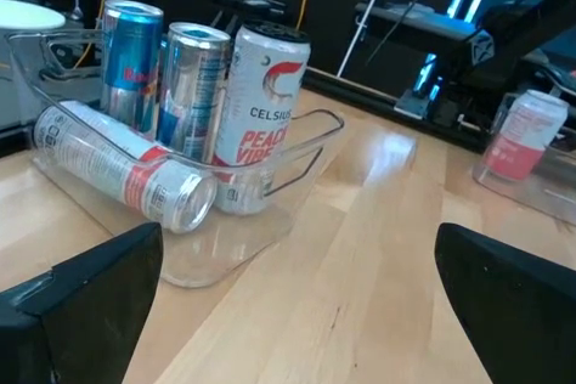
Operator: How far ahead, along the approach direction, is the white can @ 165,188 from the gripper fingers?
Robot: The white can @ 165,188: 0.170 m.
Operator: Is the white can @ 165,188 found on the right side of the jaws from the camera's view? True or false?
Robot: false
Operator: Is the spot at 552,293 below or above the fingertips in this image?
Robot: The spot at 552,293 appears below the fingertips in the image.
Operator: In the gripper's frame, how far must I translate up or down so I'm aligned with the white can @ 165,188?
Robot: Move the gripper 0.053 m down.
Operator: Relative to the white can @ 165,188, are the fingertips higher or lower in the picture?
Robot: In the picture, the fingertips appear lower than the white can @ 165,188.
